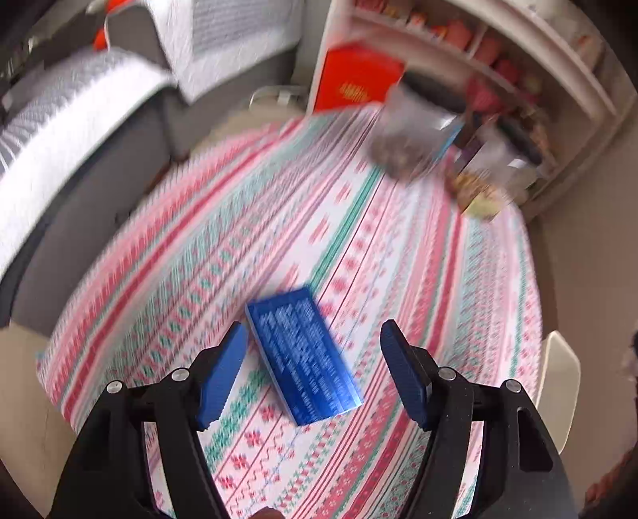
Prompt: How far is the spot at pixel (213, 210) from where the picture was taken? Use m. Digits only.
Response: 0.266

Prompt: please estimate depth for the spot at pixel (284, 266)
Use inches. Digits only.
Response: 9.9

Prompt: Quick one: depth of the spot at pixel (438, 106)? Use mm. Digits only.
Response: 215

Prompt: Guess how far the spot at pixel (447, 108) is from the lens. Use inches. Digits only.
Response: 8.4

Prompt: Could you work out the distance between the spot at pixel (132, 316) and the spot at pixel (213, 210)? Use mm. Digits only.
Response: 151

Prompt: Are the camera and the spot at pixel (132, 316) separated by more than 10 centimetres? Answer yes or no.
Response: yes

